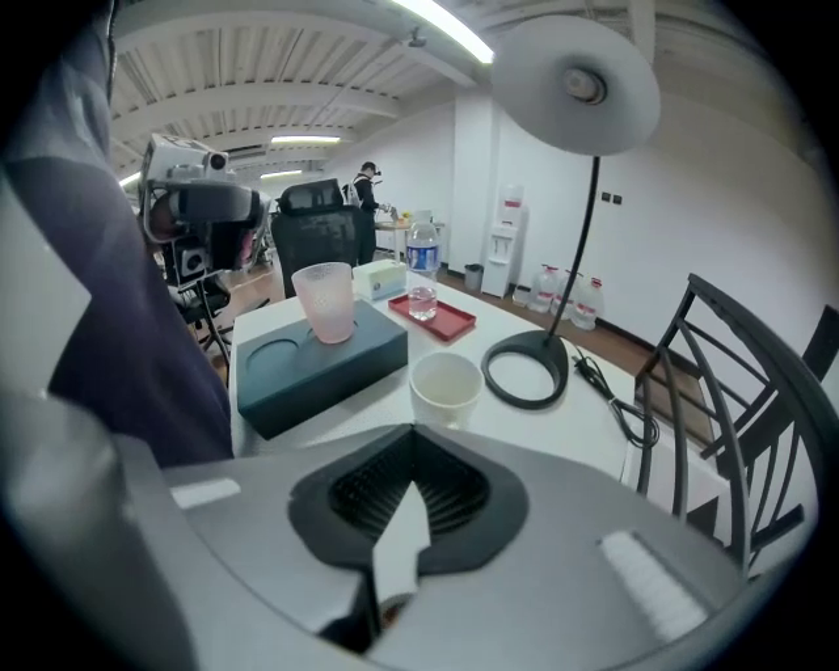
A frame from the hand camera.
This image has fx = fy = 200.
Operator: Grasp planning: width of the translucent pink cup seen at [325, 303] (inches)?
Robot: Approximately 2.7 inches.
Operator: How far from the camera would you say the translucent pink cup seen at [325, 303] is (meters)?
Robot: Roughly 0.235 meters from the viewpoint.
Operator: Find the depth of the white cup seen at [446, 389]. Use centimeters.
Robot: Estimated at 25.3 centimeters.
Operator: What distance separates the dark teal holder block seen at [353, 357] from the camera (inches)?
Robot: Depth: 9.8 inches.
